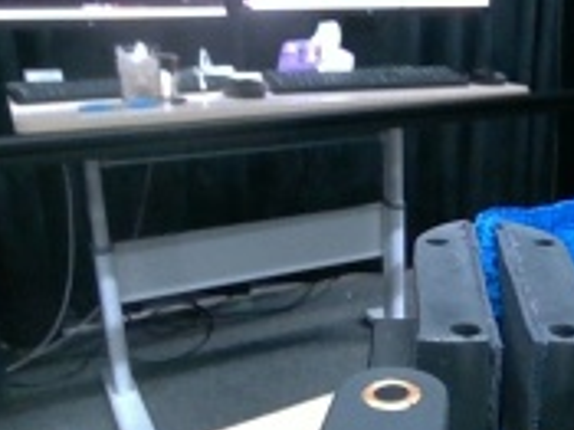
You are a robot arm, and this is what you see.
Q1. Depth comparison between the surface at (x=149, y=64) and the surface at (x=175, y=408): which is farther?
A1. the surface at (x=175, y=408)

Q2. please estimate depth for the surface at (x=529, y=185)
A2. 251 centimeters

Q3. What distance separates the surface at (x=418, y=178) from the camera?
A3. 234 centimeters

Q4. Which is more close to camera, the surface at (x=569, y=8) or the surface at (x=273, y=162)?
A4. the surface at (x=569, y=8)

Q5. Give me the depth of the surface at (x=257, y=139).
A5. 118 centimeters

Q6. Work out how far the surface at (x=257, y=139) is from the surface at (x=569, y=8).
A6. 71 centimeters

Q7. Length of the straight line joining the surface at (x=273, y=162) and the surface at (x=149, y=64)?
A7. 90 centimeters

